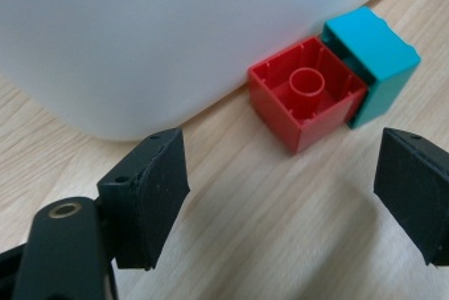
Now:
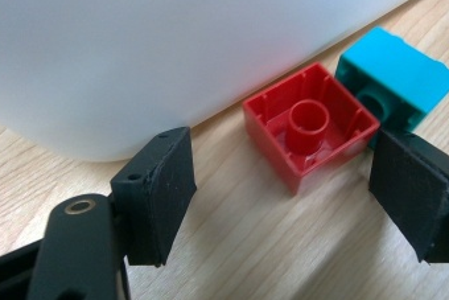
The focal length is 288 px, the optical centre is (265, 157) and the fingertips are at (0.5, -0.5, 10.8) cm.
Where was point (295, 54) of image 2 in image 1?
[295, 34]
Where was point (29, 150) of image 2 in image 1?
[45, 126]
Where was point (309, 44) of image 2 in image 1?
[307, 23]
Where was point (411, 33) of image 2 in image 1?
[390, 14]
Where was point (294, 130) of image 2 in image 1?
[294, 92]
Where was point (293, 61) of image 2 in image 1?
[294, 40]
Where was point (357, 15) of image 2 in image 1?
out of view
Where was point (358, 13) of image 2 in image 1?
out of view
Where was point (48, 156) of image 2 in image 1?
[63, 131]
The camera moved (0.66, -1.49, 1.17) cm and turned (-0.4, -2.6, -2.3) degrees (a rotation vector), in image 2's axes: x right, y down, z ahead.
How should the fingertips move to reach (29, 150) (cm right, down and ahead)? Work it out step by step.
Match in image 1: (45, 126)
Lens distortion: small
Without the rotation = (45, 126) rotated by (0.4, 2.6, 2.3) degrees = (66, 117)
Parallax in x = 66 - 29 = 37 px
Pixels from centre = 66 - 265 = -199 px
Depth = (focal length · move right - pixels from centre · move ahead) / parallax = (288 · 0.66 - (-199) · 1.17) / 37 = (190.08 - (-232.83)) / 37 = 422.91 / 37 = 11.4 cm
Right of the camera ≈ -9.5 cm
Down from the camera ≈ -0.3 cm
Offset = (right, down, depth) - fingertips = (-9.5, -0.3, 11.4) - (0.5, -0.5, 10.8) = (-10.0, 0.2, 0.6) cm
Would closing now pinch that exact spot? no
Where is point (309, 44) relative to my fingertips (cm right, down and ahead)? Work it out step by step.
Match in image 1: (307, 23)
Lens distortion: small
Without the rotation = (307, 23) rotated by (0.4, 2.6, 2.3) degrees = (326, 22)
Parallax in y = 22 - 44 = -22 px
Pixels from centre = 22 - 157 = -135 px
Depth = (focal length · move down - pixels from centre · move ahead) / parallax = (288 · (-1.49) - (-135) · 1.17) / (-22) = (-429.12 - (-157.95)) / (-22) = -271.17 / (-22) = 12.3 cm
Right of the camera = (x - centre x) · depth / focal length = (309 - 265) · 12.3 / 288 = 1.9 cm
Down from the camera = (y - centre y) · depth / focal length = (44 - 157) · 12.3 / 288 = -4.8 cm
Offset = (right, down, depth) - fingertips = (1.9, -4.8, 12.3) - (0.5, -0.5, 10.8) = (1.4, -4.3, 1.5) cm
Would closing now pinch that exact spot? no
